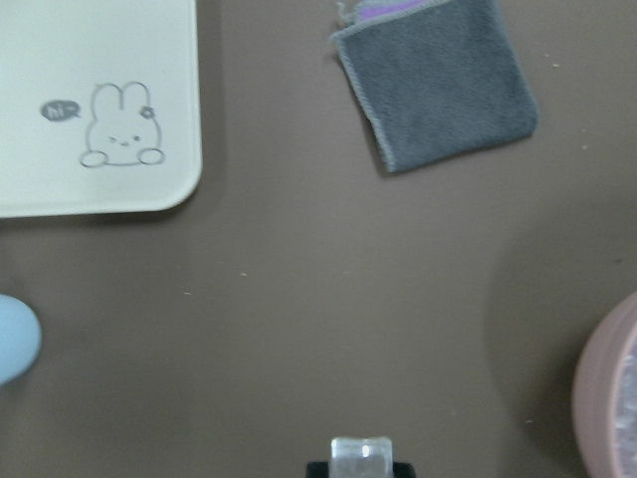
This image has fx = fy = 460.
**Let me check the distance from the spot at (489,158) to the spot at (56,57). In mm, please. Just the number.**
334

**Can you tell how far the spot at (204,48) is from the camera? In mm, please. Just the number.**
349

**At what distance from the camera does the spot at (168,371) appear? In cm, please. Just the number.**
32.0

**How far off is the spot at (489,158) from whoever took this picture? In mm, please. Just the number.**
349

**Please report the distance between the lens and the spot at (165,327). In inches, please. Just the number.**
12.8

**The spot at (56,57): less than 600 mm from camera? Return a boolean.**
true

